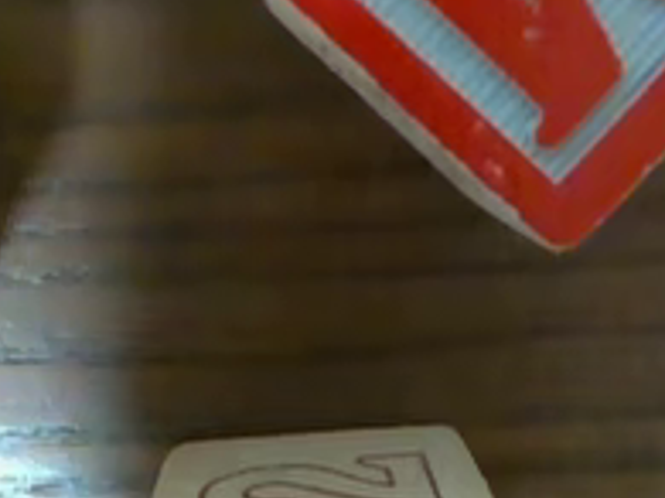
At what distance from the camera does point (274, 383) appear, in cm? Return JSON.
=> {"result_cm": 10.9}
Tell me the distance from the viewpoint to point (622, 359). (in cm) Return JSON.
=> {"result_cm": 11.1}
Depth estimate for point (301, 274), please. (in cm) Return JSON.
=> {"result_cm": 10.8}
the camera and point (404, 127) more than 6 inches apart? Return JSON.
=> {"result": false}
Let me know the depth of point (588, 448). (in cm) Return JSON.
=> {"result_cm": 11.2}
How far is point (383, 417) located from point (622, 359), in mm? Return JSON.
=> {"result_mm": 24}
